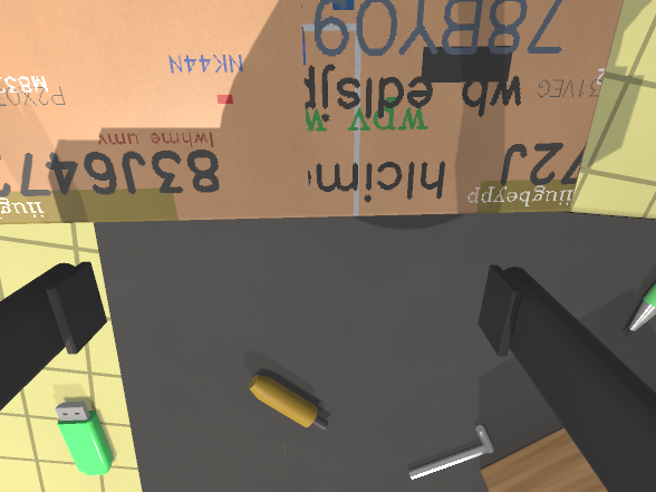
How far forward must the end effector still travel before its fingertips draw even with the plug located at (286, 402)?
~0.059 m

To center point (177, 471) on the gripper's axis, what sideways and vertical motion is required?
left: 0.081 m and down: 0.157 m

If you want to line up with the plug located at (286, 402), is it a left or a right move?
left

